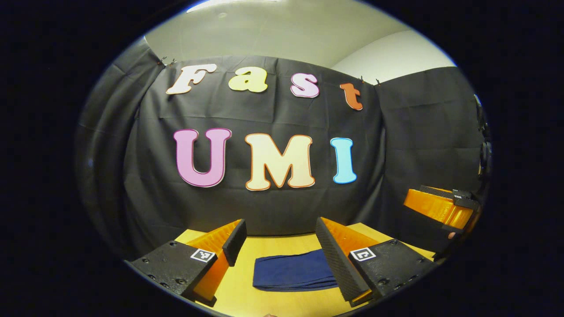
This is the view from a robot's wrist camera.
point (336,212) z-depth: 21.3 in.
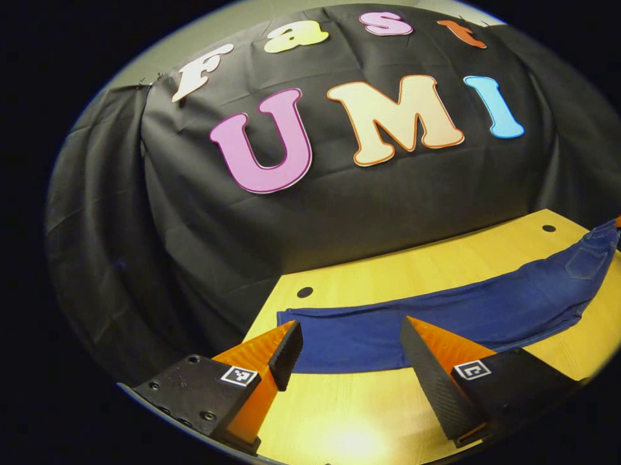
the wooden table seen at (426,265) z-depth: 19.4 in.
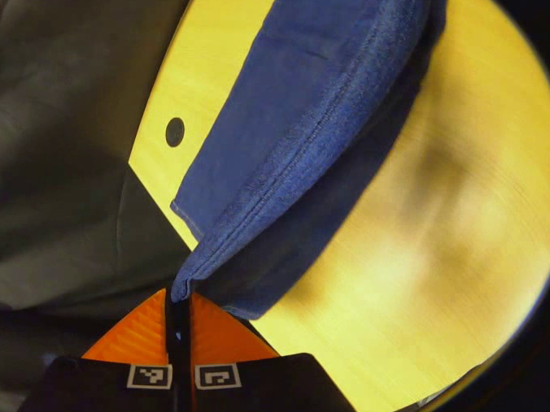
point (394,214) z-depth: 8.7 in.
